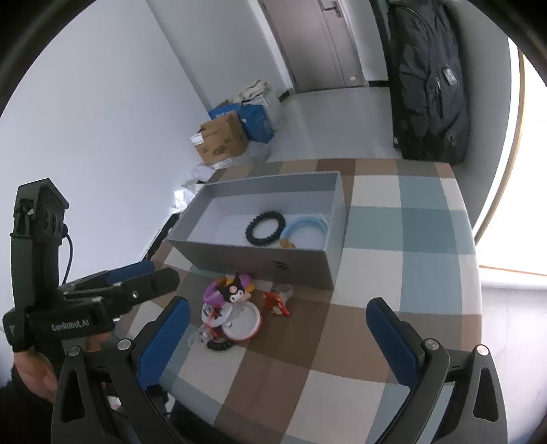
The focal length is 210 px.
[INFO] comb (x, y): Not found.
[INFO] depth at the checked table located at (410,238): 19.1 centimetres.
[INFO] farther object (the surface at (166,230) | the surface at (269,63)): The surface at (269,63).
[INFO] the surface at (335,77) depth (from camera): 181.1 centimetres.
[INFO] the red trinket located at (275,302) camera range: 18.4 centimetres.
